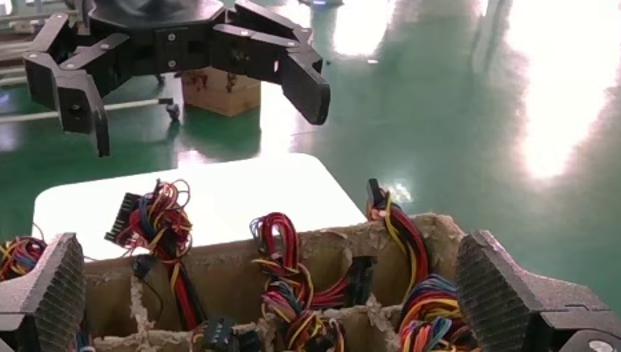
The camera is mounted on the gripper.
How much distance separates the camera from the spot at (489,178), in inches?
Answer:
That's 105.8 inches.
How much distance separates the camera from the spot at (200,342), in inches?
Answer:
That's 16.5 inches.
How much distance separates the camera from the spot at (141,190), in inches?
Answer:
That's 43.7 inches.
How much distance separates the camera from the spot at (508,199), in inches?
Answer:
That's 100.1 inches.
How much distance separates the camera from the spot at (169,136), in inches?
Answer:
That's 116.4 inches.
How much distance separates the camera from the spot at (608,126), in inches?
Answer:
That's 125.5 inches.
